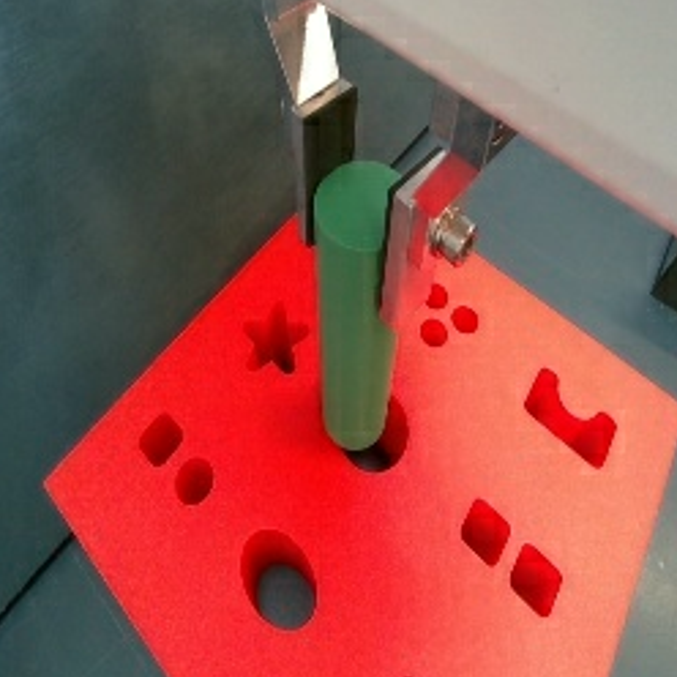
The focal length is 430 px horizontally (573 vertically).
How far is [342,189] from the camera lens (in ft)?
0.445

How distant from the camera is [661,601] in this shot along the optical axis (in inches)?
8.97

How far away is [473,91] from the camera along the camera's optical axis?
0.071m

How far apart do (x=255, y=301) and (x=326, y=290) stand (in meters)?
0.112

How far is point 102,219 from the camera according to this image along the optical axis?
235 millimetres

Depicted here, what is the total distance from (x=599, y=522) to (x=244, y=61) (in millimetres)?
285

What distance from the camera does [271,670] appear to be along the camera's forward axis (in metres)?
0.167

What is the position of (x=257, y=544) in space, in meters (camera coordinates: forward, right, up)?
(0.198, -0.038, -0.072)

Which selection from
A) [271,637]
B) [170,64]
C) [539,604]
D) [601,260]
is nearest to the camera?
[271,637]

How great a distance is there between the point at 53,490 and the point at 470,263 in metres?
0.240

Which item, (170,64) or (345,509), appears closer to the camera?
(345,509)

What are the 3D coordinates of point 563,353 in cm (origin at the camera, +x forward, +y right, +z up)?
(23.5, 12.4, -0.6)

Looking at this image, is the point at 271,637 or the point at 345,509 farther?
the point at 345,509

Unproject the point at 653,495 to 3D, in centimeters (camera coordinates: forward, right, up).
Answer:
(20.1, 14.9, -5.6)

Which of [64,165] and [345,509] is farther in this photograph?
[64,165]

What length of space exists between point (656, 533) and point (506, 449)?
11.4 centimetres

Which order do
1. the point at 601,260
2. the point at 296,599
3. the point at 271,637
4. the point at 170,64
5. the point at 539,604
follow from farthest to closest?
the point at 601,260
the point at 170,64
the point at 296,599
the point at 539,604
the point at 271,637

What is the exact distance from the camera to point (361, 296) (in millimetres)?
136

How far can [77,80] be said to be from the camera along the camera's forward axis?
0.744 feet

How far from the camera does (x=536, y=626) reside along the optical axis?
6.92 inches

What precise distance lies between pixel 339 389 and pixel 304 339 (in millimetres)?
75

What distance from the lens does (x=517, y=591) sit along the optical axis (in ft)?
0.683

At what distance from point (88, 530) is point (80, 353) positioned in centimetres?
7.7
